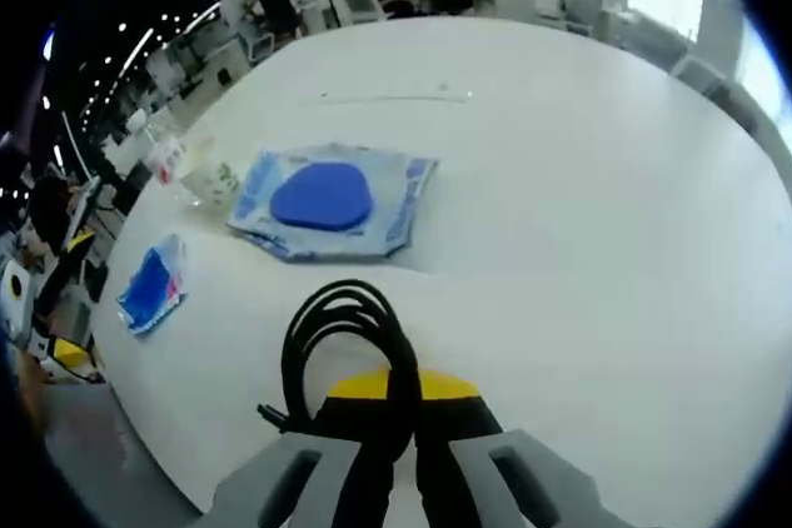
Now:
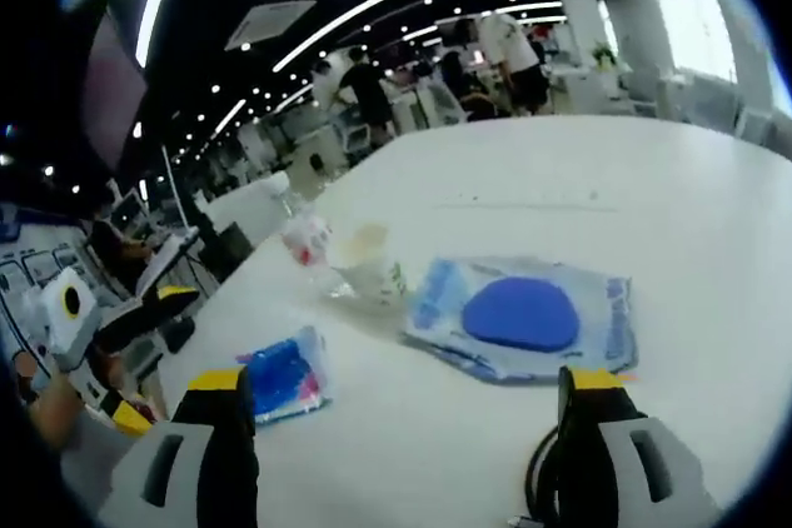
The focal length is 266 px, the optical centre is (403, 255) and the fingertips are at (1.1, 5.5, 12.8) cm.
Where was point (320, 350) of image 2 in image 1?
[180, 255]
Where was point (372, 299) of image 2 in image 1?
[211, 201]
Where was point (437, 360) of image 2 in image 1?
[252, 246]
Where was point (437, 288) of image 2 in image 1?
[257, 181]
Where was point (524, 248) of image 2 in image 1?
[353, 137]
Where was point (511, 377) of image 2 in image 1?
[297, 255]
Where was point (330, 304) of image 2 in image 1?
[191, 213]
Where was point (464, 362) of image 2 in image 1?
[265, 243]
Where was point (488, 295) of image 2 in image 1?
[293, 182]
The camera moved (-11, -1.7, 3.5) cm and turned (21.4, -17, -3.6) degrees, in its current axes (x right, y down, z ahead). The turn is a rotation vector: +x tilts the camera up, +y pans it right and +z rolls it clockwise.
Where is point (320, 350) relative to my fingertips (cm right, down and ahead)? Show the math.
In image 1: (180, 255)
Lens distortion: too large to triangulate
Estimated depth ≈ 28.0 cm
Right of the camera ≈ -9.4 cm
Down from the camera ≈ 11.0 cm
From the fingertips = (right, down, depth) - fingertips = (-9.4, 11.0, 28.0) - (1.1, 5.5, 12.8) = (-10.5, 5.5, 15.2) cm
Between the fingers? no
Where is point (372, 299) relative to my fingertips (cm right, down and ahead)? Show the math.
In image 1: (211, 201)
Lens distortion: too large to triangulate
Estimated depth ≈ 27.7 cm
Right of the camera = (x - centre x) × depth / focal length = (372 - 403) × 27.7 / 266 = -3.2 cm
Down from the camera = (y - centre y) × depth / focal length = (299 - 255) × 27.7 / 266 = 4.6 cm
From the fingertips = (right, down, depth) - fingertips = (-3.2, 4.6, 27.7) - (1.1, 5.5, 12.8) = (-4.3, -0.9, 14.9) cm
Between the fingers? no
